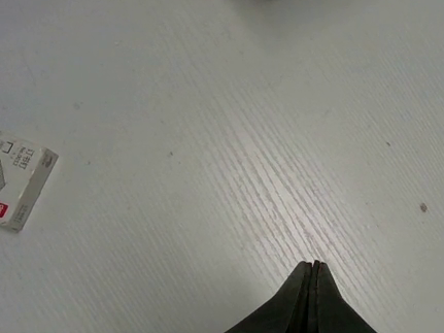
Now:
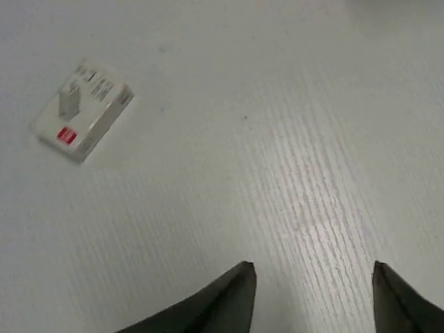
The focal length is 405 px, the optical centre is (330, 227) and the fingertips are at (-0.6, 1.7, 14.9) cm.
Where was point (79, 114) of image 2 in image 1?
[6, 186]
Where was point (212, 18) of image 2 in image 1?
[119, 66]
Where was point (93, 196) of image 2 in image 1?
[38, 260]
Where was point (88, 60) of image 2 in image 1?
[3, 133]
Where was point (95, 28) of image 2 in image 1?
[4, 100]
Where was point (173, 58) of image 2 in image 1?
[88, 112]
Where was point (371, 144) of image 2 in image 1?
[297, 152]
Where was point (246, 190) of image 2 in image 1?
[186, 221]
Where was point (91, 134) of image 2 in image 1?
[22, 202]
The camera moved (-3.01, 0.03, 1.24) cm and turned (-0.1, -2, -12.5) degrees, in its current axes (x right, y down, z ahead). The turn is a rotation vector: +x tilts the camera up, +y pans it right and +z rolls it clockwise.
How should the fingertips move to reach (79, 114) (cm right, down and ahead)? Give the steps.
Same point in image 1: (6, 186)
Lens distortion: small
Without the rotation = (6, 186) rotated by (0.1, 2, 12.5) degrees = (44, 120)
Parallax in x = 44 − 79 = -35 px
Pixels from centre = 44 − 330 = -286 px
Depth = (focal length × move right − pixels from centre × move ahead) / parallax = (405 × (-3.01) − (-286) × 1.24) / (-35) = (-1219.05 − (-354.64)) / (-35) = -864.41 / (-35) = 24.7 cm
Right of the camera ≈ -15.5 cm
Down from the camera ≈ -7.0 cm
Offset = (right, down, depth) − fingertips = (-15.5, -7.0, 24.7) − (-0.6, 1.7, 14.9) = (-14.9, -8.7, 9.8) cm
If I closed now, would that point be between the fingertips? no
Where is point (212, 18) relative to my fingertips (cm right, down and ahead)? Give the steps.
Same point in image 1: (119, 66)
Lens distortion: small
Without the rotation = (119, 66) rotated by (0.1, 2, 12.5) degrees = (175, 28)
Parallax in x = 175 − 212 = -37 px
Pixels from centre = 175 − 330 = -155 px
Depth = (focal length × move right − pixels from centre × move ahead) / parallax = (405 × (-3.01) − (-155) × 1.24) / (-37) = (-1219.05 − (-192.2)) / (-37) = -1026.85 / (-37) = 27.8 cm
Right of the camera ≈ -8.2 cm
Down from the camera ≈ -14.6 cm
Offset = (right, down, depth) − fingertips = (-8.2, -14.6, 27.8) − (-0.6, 1.7, 14.9) = (-7.6, -16.3, 12.9) cm
If I closed now, would that point be between the fingertips? no
